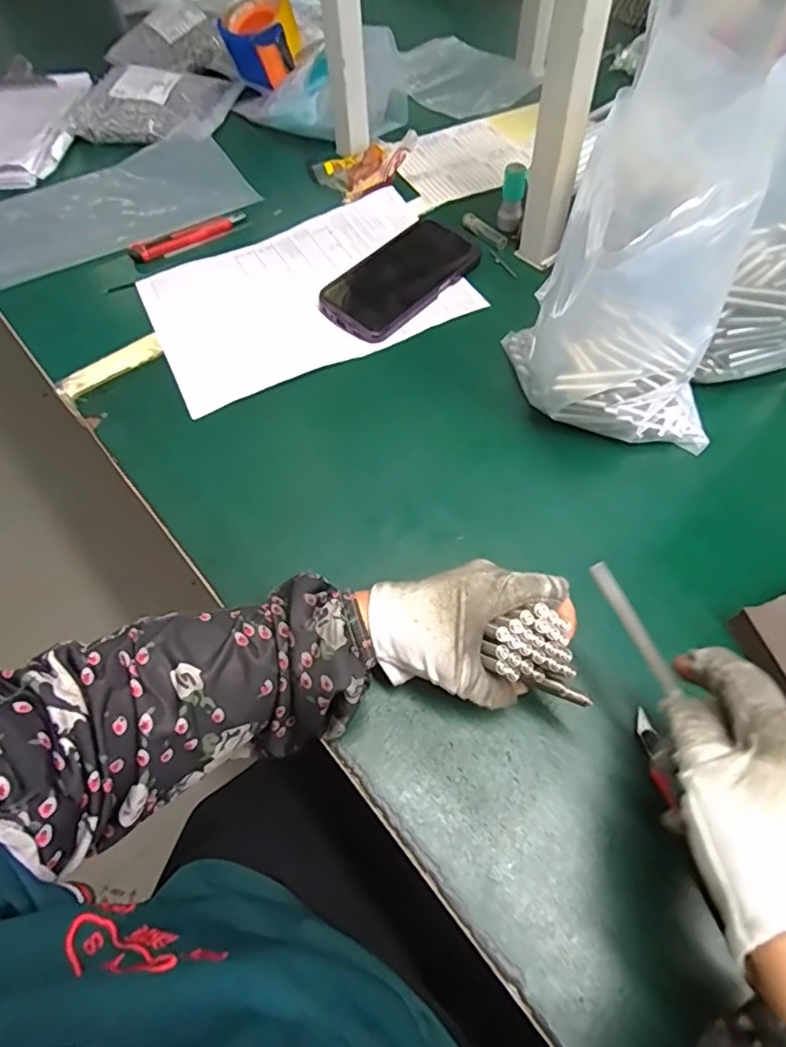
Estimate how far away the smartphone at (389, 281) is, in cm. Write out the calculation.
Edge pixels: (338, 327), (462, 234)
Physical size across the view ≈ 15.1 cm
Size in pixels = sqrt((462 - 338)^2 + (327 - 234)^2) = 155 px
Focal length ≈ 580 px
Distance from the camera = focal length * physical size / size in pixels = 580 * 15.1 / 155 = 56.5 cm
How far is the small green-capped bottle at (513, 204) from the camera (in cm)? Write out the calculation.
Edge pixels: (519, 162), (506, 235)
Physical size across the view ≈ 7.6 cm
Size in pixels = sqrt((519 - 506)^2 + (235 - 162)^2) = 74 px
Distance from the camera = focal length * physical size / size in pixels = 580 * 7.6 / 74 = 59.6 cm
